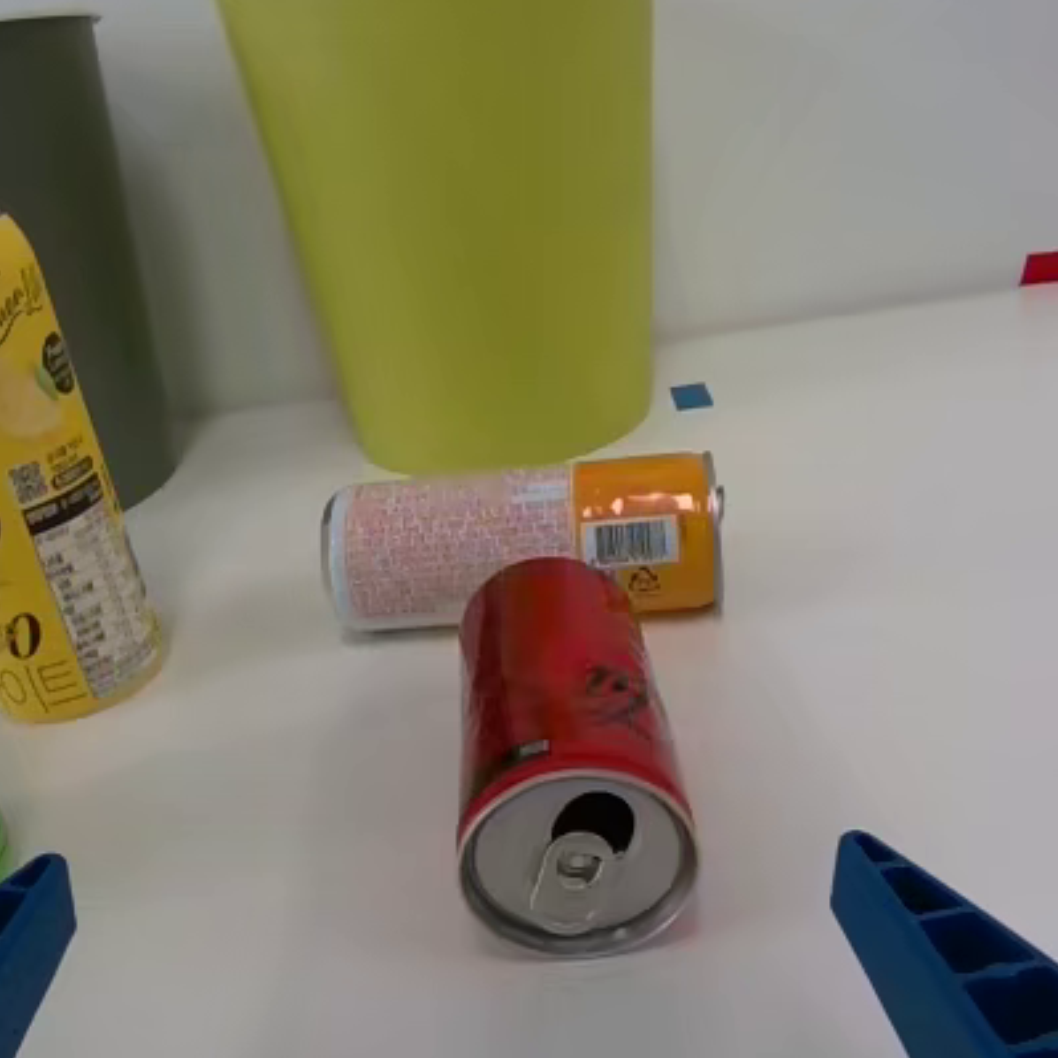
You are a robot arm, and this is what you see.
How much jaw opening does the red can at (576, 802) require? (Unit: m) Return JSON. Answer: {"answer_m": 0.047}
